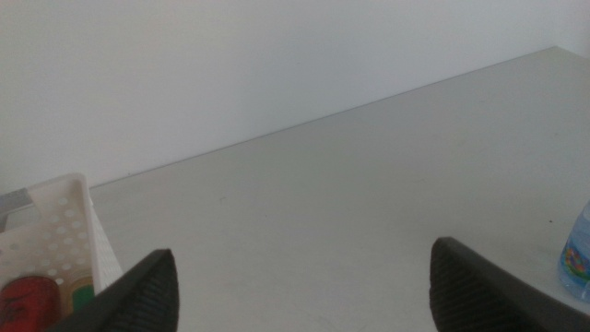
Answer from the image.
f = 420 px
In the wrist cam view, is the red can at column 28, row 300 up or down from where the gripper points, and by how much? Answer: down: 7.8 in
how much do we shift the wrist sideways to center the fingers on the bottle at column 578, row 258 Answer: right: 10.2 in
How far is the bottle at column 578, row 258 beyond where the jaws currently end, along the gripper axis? Answer: 9.0 in
Should you shift left or right to be lined up with the red can at column 28, row 300? Answer: left
Lateral shift needed to align the end effector with the dustbin at column 64, row 221? Answer: left: 9.4 in
